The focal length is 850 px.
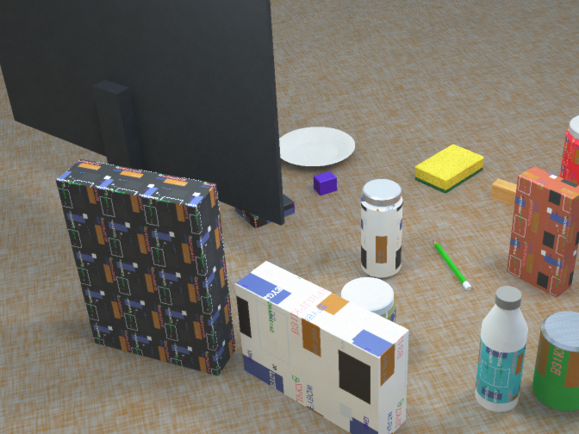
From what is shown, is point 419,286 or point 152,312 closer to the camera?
point 152,312

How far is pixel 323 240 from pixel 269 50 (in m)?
0.429

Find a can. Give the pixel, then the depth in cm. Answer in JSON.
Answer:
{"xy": [567, 361], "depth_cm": 102.7}

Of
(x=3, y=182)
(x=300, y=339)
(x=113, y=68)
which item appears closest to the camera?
(x=300, y=339)

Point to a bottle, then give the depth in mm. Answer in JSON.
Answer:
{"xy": [501, 352], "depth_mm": 1027}

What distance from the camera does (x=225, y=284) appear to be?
1128mm

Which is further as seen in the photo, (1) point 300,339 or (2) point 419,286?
(2) point 419,286

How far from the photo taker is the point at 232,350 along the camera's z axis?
1.191 meters

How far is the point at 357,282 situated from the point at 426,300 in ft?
0.565

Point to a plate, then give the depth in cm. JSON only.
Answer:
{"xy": [315, 146], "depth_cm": 166.7}

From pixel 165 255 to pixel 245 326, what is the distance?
14.3 cm

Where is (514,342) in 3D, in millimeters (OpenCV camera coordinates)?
(270, 150, 1017)

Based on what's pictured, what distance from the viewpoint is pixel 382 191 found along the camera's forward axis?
4.106ft

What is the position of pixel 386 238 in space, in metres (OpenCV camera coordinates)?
(0.145, 0.032, 1.272)

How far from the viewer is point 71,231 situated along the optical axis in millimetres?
1117

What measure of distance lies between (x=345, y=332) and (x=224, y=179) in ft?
1.181

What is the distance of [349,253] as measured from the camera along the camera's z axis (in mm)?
1378

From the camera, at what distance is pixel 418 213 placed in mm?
1465

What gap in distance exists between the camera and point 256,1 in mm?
1047

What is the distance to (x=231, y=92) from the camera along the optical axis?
1.154m
